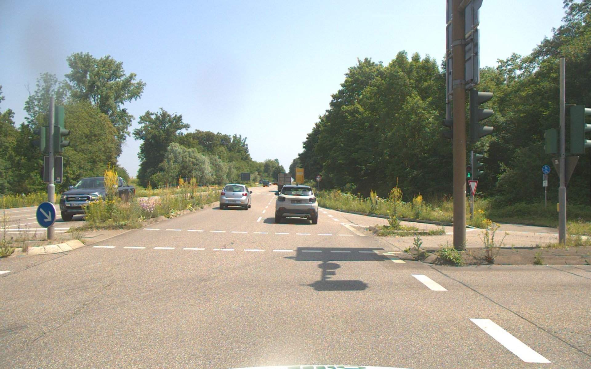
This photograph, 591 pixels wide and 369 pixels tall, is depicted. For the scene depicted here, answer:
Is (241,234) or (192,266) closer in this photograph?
(192,266)

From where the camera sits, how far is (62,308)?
627 centimetres

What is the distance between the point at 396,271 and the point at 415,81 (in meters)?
32.7

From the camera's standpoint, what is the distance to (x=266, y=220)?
22.7m

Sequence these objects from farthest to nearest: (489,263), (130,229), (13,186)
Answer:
1. (13,186)
2. (130,229)
3. (489,263)

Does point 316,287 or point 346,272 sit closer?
point 316,287

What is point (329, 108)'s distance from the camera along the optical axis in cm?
5701

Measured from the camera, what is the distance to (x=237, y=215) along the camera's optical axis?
2547cm

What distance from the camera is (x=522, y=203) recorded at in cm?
2755

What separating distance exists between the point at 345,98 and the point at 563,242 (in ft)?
147

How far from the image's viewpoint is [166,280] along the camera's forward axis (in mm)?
8100

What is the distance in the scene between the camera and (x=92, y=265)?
369 inches

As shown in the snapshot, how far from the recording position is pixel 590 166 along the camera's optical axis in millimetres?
26510

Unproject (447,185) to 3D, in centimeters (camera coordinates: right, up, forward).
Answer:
(1052, -30, 3552)

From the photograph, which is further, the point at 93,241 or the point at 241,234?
the point at 241,234

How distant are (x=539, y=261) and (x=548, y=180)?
20735 mm

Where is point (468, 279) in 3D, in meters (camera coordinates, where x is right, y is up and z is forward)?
(2.96, -1.64, 8.75)

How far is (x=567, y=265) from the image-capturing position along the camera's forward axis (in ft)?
33.8

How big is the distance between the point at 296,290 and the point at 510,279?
3967mm

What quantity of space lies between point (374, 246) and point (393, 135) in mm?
26482

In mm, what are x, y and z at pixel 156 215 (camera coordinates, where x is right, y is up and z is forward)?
(-5526, -1251, 19043)

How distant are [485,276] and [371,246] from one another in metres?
4.72

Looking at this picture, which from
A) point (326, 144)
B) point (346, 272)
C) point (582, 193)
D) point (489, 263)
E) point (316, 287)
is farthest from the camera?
point (326, 144)
